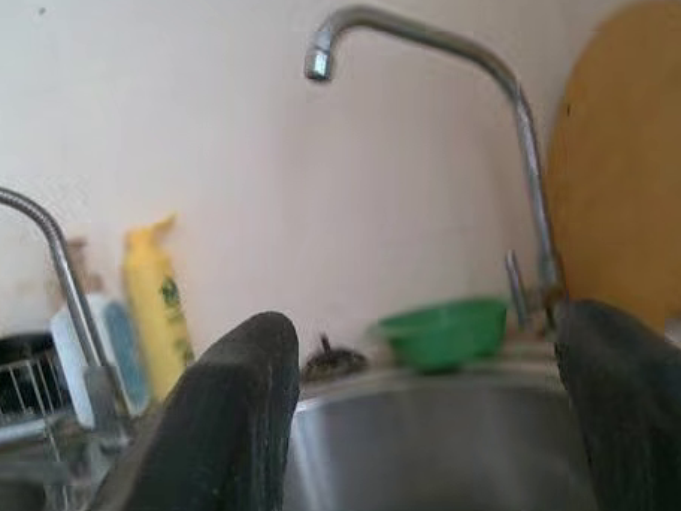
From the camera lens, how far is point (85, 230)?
2.072ft

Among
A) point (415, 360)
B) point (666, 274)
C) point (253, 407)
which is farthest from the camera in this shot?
point (415, 360)

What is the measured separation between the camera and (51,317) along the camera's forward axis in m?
0.633

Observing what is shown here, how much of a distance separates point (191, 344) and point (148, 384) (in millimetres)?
62

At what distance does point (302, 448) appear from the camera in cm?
53.5

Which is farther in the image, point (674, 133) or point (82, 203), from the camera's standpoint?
point (82, 203)

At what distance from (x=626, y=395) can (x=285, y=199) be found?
581mm

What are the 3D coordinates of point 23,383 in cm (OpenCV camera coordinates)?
(-29.6, 12.0, 57.9)

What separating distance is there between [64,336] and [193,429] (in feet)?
1.881

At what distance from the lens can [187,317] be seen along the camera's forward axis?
63.2 centimetres

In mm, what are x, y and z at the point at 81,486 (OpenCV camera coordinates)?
(-197, 176, 465)

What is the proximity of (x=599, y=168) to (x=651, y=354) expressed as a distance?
52.3 centimetres

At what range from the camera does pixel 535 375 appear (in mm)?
484

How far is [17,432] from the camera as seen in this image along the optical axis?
0.571 metres

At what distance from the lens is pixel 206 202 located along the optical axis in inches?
25.04

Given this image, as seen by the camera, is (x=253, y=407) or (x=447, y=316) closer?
(x=253, y=407)

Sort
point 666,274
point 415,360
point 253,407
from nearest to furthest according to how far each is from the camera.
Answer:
point 253,407, point 666,274, point 415,360

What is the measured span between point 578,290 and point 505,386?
5.66 inches

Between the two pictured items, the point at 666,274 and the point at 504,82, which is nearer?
the point at 666,274

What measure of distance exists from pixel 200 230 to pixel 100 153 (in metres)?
0.125

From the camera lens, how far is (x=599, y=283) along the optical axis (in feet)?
1.772

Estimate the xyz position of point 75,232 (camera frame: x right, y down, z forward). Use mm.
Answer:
(-267, -23, 632)

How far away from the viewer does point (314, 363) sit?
62.1cm
